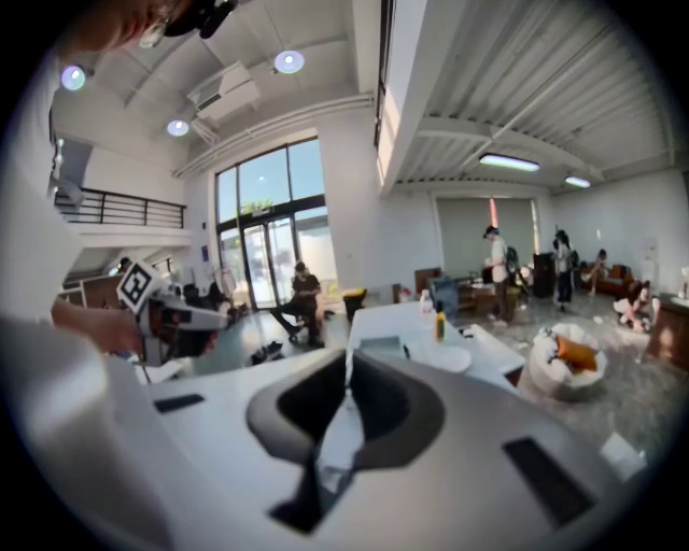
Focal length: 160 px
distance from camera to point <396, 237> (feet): 11.3
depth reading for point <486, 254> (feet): 10.9
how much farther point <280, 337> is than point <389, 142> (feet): 3.3
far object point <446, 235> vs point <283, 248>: point <283, 248>
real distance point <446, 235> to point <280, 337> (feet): 13.5
